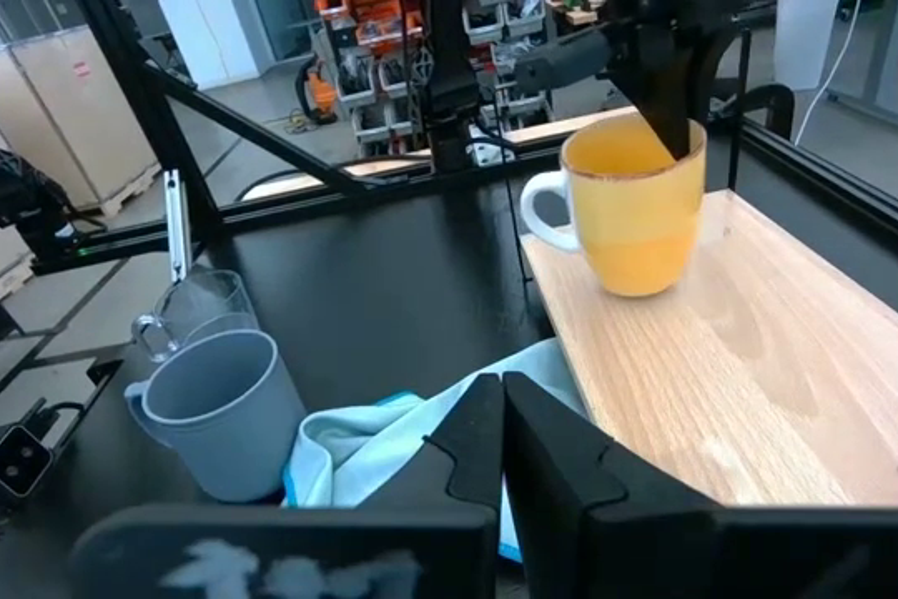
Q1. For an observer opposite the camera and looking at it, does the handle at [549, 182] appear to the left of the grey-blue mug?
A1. Yes

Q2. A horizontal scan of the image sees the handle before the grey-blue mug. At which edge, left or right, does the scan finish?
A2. Left

